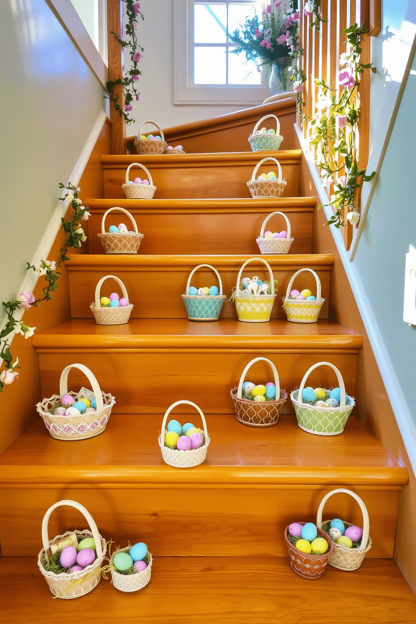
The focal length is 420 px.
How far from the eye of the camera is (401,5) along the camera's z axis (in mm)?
998

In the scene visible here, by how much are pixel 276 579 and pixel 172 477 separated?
0.32 m

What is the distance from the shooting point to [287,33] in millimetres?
3270

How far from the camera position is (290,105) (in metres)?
2.59

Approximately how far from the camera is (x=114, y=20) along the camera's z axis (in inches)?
93.7

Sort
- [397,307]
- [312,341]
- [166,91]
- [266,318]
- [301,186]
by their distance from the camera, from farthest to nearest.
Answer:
[166,91] → [301,186] → [266,318] → [312,341] → [397,307]

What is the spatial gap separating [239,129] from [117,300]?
6.06 feet

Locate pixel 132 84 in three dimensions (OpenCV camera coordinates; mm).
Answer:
(-458, -1379, 2541)

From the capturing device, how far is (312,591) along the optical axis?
2.91 ft

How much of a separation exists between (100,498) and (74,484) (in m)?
0.07

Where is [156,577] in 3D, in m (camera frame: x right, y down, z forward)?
(-0.12, 0.59, 0.94)

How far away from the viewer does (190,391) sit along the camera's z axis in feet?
4.23

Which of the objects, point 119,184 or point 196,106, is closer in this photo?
point 119,184

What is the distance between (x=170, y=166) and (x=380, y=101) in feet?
3.98

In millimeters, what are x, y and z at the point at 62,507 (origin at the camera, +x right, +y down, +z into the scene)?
(-347, 465, 999)

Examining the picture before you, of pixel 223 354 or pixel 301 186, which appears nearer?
pixel 223 354

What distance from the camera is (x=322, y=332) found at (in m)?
1.30

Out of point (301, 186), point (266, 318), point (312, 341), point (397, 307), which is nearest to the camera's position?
point (397, 307)

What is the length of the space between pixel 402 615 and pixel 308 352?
65 centimetres

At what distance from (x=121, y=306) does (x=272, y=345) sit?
0.55 metres

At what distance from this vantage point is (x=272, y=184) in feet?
6.12

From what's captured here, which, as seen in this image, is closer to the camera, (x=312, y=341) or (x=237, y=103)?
(x=312, y=341)

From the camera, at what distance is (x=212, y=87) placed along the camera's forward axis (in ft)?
13.0
